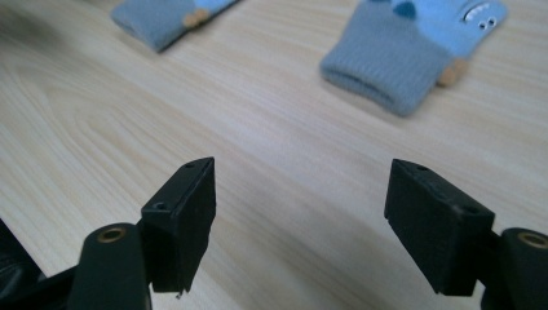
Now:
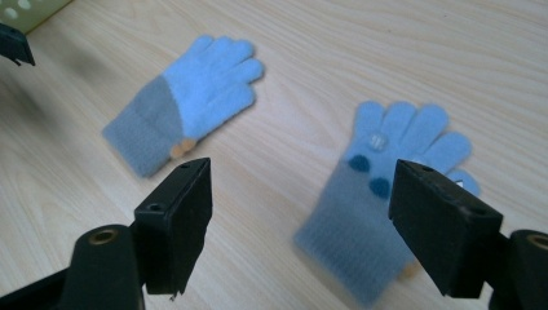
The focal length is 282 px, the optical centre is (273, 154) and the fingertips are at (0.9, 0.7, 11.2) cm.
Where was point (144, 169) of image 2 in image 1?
[156, 36]
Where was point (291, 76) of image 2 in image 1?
out of view
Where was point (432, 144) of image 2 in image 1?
out of view
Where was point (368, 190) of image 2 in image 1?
[393, 15]
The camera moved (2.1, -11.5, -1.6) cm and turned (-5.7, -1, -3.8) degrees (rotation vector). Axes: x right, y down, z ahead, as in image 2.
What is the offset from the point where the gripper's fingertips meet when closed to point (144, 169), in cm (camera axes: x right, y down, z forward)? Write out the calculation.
In image 1: (156, 36)
Lens distortion: small
Corrected for the turn = (156, 36) rotated by (5.7, 1, 3.8) degrees = (165, -5)
Parallax in y = -5 - 169 = -174 px
Pixels from centre = -5 - 154 = -159 px
Depth = (focal length * move down - pixels from centre * move ahead) / parallax = (282 * (-11.5) - (-159) * (-1.6)) / (-174) = (-3243 - 254.4) / (-174) = -3497.4 / (-174) = 20.1 cm
Right of the camera = (x - centre x) * depth / focal length = (144 - 273) * 20.1 / 282 = -9.2 cm
Down from the camera = (y - centre y) * depth / focal length = (169 - 154) * 20.1 / 282 = 1.1 cm
Offset = (right, down, depth) - fingertips = (-9.2, 1.1, 20.1) - (0.9, 0.7, 11.2) = (-10.1, 0.4, 8.9) cm
Between the fingers? no
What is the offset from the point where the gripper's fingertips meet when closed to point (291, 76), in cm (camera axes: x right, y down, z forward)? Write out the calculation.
In image 1: out of view, so can't triangulate
Depth ~ 22.8 cm
Right of the camera = (x - centre x) * depth / focal length = (291 - 273) * 22.8 / 282 = 1.5 cm
Down from the camera = (y - centre y) * depth / focal length = (76 - 154) * 22.8 / 282 = -6.3 cm
Offset = (right, down, depth) - fingertips = (1.5, -6.3, 22.8) - (0.9, 0.7, 11.2) = (0.6, -7.0, 11.6) cm
Between the fingers? no
